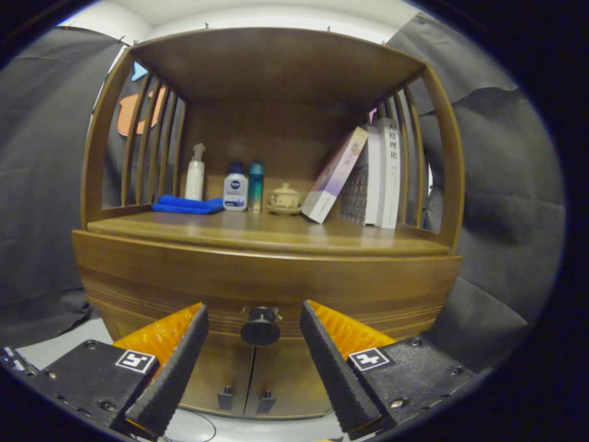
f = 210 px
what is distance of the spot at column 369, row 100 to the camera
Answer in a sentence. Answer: The camera sees the spot at column 369, row 100 at a depth of 451 millimetres.
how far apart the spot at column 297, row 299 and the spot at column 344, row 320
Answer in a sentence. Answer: Going straight from the spot at column 297, row 299 to the spot at column 344, row 320 covers 103 millimetres.
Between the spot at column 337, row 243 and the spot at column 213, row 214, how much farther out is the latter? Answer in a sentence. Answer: Subtracting the depth of the spot at column 337, row 243 from that of the spot at column 213, row 214 gives 172 millimetres.
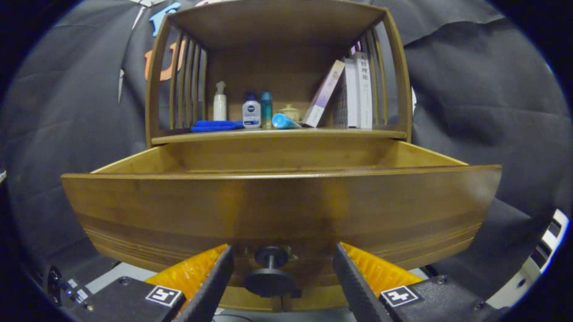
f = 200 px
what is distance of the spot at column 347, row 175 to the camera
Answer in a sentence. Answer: The camera sees the spot at column 347, row 175 at a depth of 124 millimetres.
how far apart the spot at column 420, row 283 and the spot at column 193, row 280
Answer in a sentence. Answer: Going straight from the spot at column 420, row 283 to the spot at column 193, row 280 covers 120 millimetres.
